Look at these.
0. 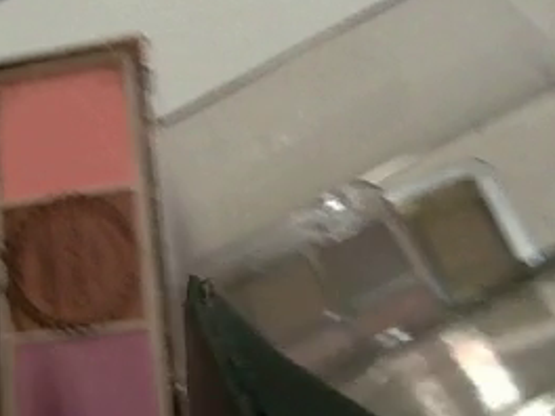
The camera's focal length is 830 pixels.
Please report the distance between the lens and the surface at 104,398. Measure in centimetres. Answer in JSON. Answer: {"answer_cm": 18.1}
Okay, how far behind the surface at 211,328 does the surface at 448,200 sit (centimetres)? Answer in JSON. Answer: {"answer_cm": 11.2}
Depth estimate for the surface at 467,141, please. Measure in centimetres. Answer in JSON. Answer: {"answer_cm": 25.0}
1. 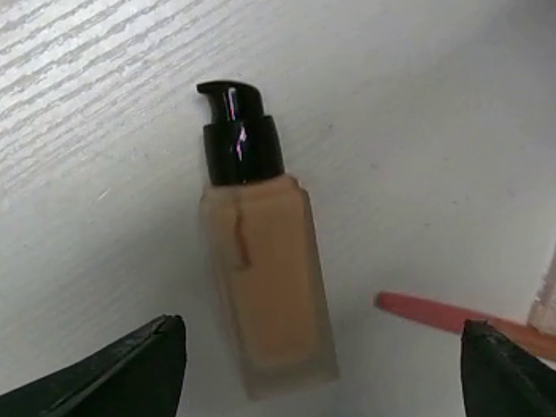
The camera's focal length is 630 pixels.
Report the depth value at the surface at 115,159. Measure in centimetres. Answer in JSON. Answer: {"answer_cm": 21.0}
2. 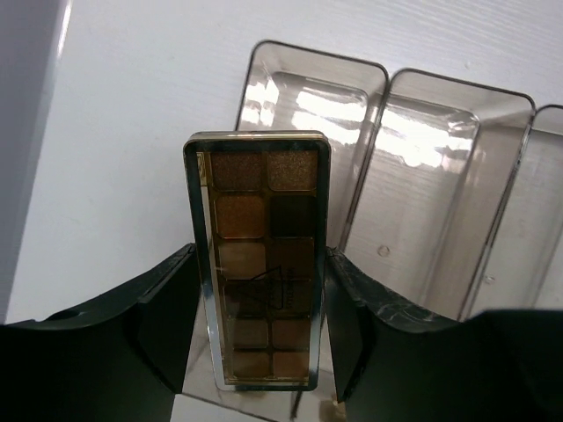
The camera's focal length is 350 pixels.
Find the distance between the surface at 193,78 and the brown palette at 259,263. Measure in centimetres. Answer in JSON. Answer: {"answer_cm": 17.9}
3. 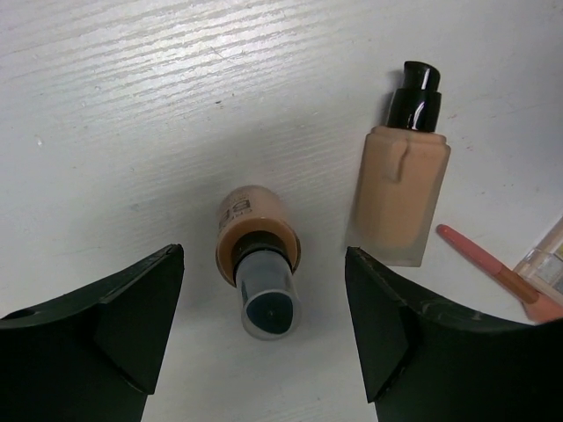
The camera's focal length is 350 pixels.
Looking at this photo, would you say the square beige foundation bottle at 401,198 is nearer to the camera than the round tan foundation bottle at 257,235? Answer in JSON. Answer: {"answer": false}
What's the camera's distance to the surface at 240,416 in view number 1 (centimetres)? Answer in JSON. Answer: {"answer_cm": 22.9}
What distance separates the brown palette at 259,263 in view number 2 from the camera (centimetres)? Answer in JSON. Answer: {"answer_cm": 14.3}
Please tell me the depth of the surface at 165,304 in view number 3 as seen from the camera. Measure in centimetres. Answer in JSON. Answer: {"answer_cm": 12.7}
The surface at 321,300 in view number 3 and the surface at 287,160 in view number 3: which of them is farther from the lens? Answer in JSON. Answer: {"answer": "surface at 321,300 in view number 3"}
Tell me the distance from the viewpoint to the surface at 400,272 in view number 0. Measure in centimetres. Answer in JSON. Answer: {"answer_cm": 20.9}
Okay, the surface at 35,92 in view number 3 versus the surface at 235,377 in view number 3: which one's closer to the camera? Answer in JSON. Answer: {"answer": "surface at 35,92 in view number 3"}
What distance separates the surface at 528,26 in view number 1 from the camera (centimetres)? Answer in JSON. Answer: {"answer_cm": 23.0}
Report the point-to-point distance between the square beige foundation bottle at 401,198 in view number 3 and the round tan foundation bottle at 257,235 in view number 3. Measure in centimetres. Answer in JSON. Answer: {"answer_cm": 7.8}
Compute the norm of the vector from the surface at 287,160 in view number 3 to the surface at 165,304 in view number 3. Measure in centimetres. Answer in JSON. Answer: {"answer_cm": 9.9}
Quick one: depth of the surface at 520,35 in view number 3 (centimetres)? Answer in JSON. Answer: {"answer_cm": 18.2}
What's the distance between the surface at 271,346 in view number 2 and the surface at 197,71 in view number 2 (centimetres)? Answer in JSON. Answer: {"answer_cm": 20.4}
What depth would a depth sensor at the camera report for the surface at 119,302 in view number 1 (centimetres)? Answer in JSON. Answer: {"answer_cm": 21.6}
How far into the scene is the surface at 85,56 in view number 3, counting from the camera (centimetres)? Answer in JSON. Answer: {"answer_cm": 16.0}
